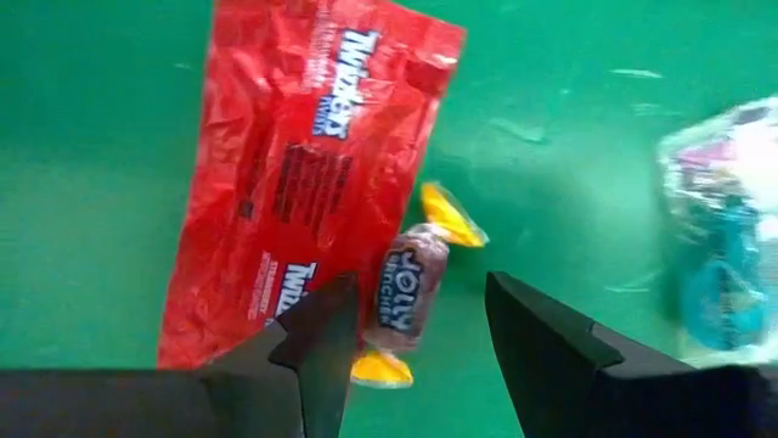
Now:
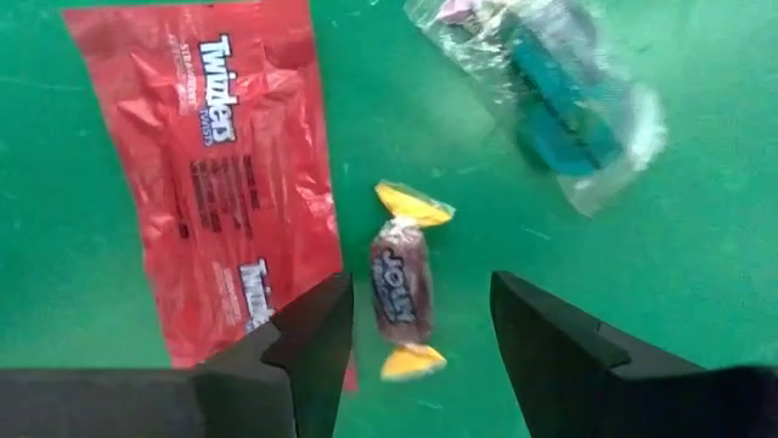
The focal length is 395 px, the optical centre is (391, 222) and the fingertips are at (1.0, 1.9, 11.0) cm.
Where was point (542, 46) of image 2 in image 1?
[753, 232]
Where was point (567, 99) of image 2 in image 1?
[746, 283]
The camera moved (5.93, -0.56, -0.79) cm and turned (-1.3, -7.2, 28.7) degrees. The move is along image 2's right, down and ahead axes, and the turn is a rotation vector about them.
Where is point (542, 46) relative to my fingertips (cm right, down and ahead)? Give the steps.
In image 1: (753, 232)
Lens distortion: small
Without the rotation = (753, 232) rotated by (1.3, 7.2, -28.7) degrees = (807, 11)
Parallax in x = 807 − 542 = 265 px
Pixels from centre = 807 − 391 = 416 px
Depth = (focal length × move right − pixels from centre × move ahead) ÷ parallax = (395 × 5.93 − 416 × (-0.79)) ÷ 265 = (2342.35 − (-328.64)) ÷ 265 = 2670.99 ÷ 265 = 10.1 cm
Right of the camera = (x − centre x) × depth ÷ focal length = (542 − 391) × 10.1 ÷ 395 = 3.9 cm
Down from the camera = (y − centre y) × depth ÷ focal length = (46 − 222) × 10.1 ÷ 395 = -4.5 cm
From the fingertips = (right, down, depth) − fingertips = (3.9, -4.5, 10.1) − (1.0, 1.9, 11.0) = (2.9, -6.4, -0.9) cm
If I closed now, would that point be between the fingertips? no
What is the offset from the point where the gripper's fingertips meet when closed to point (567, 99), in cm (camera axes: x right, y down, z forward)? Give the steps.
In image 1: (746, 283)
Lens distortion: small
Without the rotation = (746, 283) rotated by (1.3, 7.2, -28.7) degrees = (828, 66)
Parallax in x = 828 − 567 = 261 px
Pixels from centre = 828 − 391 = 437 px
Depth = (focal length × move right − pixels from centre × move ahead) ÷ parallax = (395 × 5.93 − 437 × (-0.79)) ÷ 261 = (2342.35 − (-345.23)) ÷ 261 = 2687.58 ÷ 261 = 10.3 cm
Right of the camera = (x − centre x) × depth ÷ focal length = (567 − 391) × 10.3 ÷ 395 = 4.6 cm
Down from the camera = (y − centre y) × depth ÷ focal length = (99 − 222) × 10.3 ÷ 395 = -3.2 cm
From the fingertips = (right, down, depth) − fingertips = (4.6, -3.2, 10.3) − (1.0, 1.9, 11.0) = (3.6, -5.1, -0.7) cm
If I closed now, would that point be between the fingertips? no
